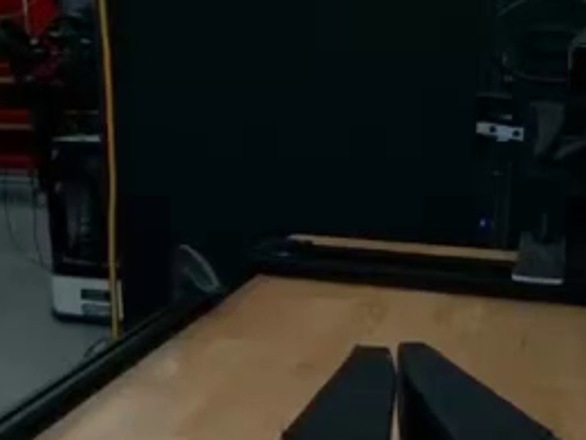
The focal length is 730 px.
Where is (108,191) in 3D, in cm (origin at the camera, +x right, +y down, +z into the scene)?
(-41.2, -6.2, 165.5)

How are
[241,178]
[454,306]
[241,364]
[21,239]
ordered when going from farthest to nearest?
[21,239] > [241,178] > [454,306] > [241,364]

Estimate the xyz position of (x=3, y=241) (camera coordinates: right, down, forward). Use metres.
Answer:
(-1.669, 0.127, 4.251)

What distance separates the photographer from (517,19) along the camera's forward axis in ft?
3.96

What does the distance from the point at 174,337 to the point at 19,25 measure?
2.41 meters

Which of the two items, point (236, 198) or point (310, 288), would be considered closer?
point (310, 288)

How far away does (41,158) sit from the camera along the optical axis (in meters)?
2.96

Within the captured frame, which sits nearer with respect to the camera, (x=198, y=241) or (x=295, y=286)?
(x=295, y=286)

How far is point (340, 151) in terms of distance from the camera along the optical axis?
139.0cm

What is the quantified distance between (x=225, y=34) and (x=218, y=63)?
0.06 meters

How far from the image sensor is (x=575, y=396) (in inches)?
21.40

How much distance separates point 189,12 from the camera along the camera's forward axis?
4.817 feet

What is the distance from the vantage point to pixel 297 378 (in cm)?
58.5

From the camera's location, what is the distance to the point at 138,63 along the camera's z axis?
5.089ft

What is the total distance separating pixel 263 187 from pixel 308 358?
878 mm

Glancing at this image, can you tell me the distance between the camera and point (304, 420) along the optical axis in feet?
0.26

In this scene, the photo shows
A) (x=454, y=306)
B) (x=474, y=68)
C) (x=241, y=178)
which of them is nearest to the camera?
(x=454, y=306)

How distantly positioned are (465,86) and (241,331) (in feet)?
2.48

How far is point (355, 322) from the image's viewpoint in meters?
0.70

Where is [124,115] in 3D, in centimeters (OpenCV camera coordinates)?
(-36.4, -22.5, 160.0)

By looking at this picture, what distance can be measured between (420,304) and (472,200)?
0.57m

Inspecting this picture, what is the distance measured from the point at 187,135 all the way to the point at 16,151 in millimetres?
3371

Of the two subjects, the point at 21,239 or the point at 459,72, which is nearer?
the point at 459,72
